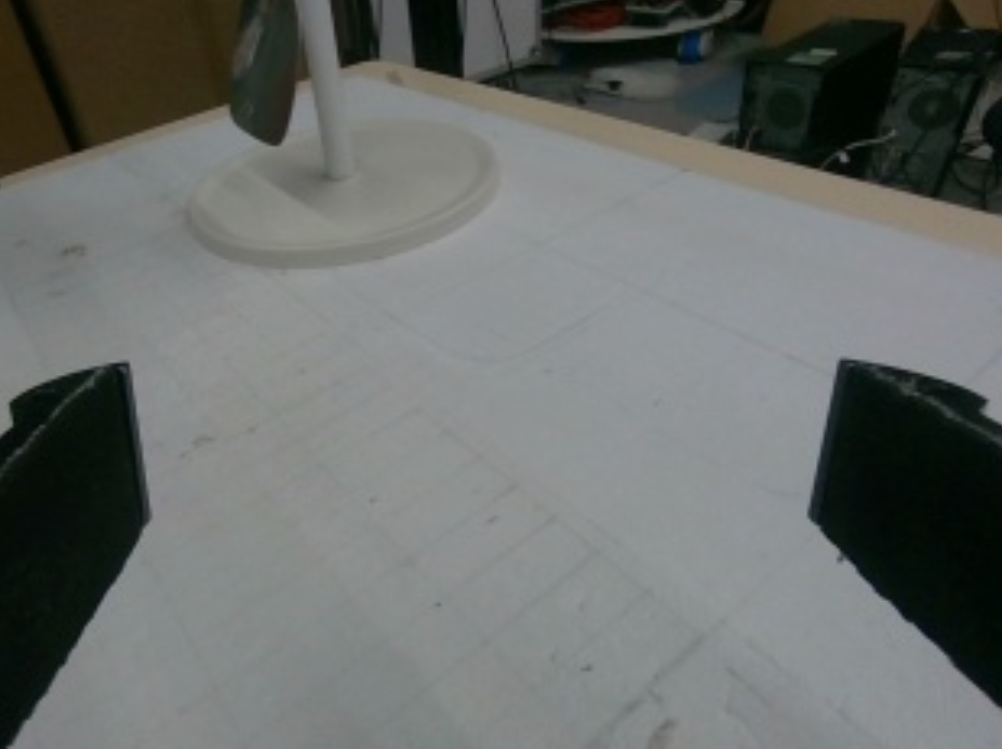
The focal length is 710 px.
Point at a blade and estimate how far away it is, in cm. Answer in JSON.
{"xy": [270, 27], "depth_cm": 39.9}
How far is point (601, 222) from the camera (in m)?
0.404
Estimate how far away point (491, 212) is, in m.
0.432
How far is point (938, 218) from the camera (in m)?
0.373
